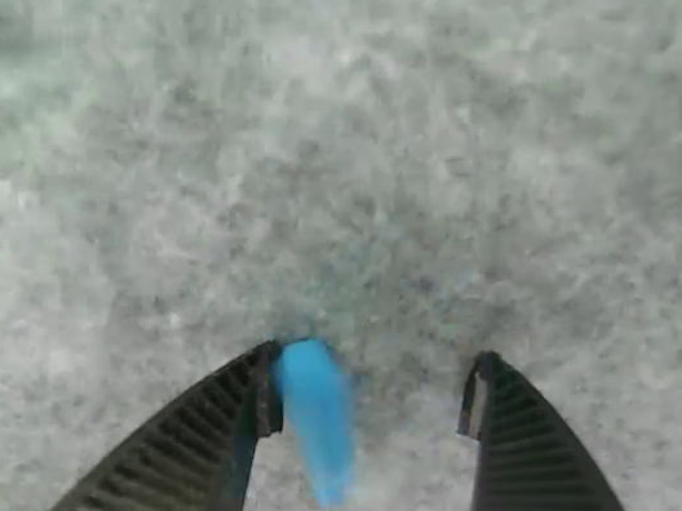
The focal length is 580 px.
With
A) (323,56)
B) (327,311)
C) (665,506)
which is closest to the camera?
(323,56)

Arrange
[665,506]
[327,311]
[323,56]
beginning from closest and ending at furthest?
[323,56]
[327,311]
[665,506]

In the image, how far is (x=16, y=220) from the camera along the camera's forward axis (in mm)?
107

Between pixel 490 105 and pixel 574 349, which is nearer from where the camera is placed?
pixel 490 105

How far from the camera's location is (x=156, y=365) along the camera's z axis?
0.120 metres

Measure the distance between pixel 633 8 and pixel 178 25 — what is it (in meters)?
0.070

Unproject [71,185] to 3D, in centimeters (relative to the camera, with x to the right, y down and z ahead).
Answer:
(-4.8, -1.3, 10.4)

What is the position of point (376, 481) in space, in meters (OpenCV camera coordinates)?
(0.008, 0.052, 0.134)

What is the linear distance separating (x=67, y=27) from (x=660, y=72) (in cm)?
9.4

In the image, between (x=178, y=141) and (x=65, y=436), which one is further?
(x=65, y=436)

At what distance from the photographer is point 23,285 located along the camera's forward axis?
11.2 centimetres

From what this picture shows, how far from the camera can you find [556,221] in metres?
0.107

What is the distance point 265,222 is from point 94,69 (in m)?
0.038

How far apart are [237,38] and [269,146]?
0.018m

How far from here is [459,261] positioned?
11.0 cm

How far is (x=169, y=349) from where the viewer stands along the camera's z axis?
0.119 m

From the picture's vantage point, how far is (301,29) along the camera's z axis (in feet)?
0.305

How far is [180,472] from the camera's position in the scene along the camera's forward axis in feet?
0.291

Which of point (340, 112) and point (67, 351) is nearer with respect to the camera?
point (340, 112)

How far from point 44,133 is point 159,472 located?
6.0 cm

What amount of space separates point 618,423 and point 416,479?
0.145 ft

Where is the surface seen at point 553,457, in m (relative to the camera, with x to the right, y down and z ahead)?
(0.033, 0.032, 0.095)

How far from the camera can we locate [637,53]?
0.095 m
